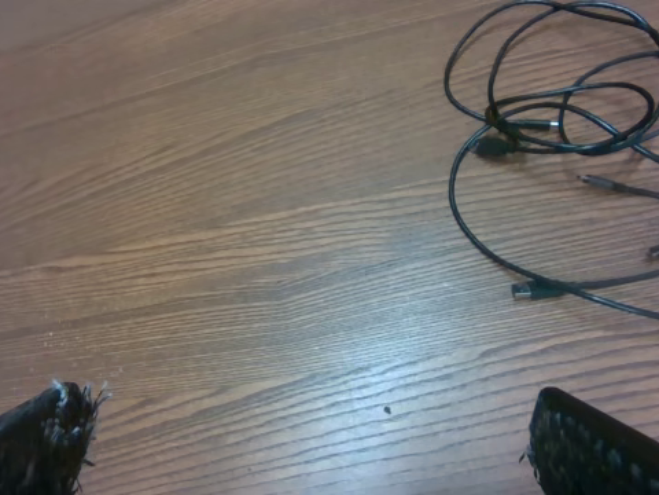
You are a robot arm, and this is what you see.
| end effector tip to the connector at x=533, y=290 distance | 33.0 cm |
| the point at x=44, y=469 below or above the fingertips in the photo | below |
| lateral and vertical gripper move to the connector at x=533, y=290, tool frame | right: 17.9 cm, then down: 11.7 cm |
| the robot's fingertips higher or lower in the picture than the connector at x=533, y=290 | lower |
